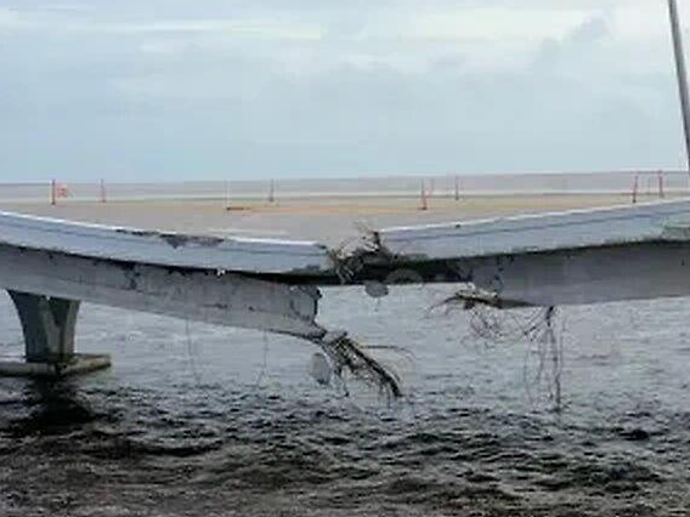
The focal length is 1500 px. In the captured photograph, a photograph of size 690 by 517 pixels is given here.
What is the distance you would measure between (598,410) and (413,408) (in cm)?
447

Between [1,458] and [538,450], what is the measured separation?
36.3 ft

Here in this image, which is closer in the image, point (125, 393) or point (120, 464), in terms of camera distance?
point (120, 464)

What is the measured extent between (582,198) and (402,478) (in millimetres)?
14178

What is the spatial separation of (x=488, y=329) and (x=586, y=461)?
3.34m

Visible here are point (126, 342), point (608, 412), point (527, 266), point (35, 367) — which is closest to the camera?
point (527, 266)

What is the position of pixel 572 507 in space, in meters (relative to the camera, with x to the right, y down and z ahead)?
(3.87, 4.24, 25.31)

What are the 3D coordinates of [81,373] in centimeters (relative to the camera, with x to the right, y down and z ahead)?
(-770, 336, 4393)

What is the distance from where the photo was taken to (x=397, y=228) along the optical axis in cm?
2734

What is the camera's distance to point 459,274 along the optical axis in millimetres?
27636

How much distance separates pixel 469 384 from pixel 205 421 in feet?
29.8

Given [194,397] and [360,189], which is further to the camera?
[360,189]

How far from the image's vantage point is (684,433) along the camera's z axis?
106 ft

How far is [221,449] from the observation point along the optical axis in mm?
31348

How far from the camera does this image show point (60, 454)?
102 feet

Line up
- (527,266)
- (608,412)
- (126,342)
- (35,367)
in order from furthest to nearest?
1. (126,342)
2. (35,367)
3. (608,412)
4. (527,266)

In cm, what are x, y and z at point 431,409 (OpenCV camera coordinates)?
(212, 369, 3654)

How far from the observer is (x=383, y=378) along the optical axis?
28765mm

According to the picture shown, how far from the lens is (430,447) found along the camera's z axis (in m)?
31.2

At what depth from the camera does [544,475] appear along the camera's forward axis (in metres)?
28.1

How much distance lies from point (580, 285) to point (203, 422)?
11.6m

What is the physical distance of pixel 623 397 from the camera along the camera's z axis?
38132mm
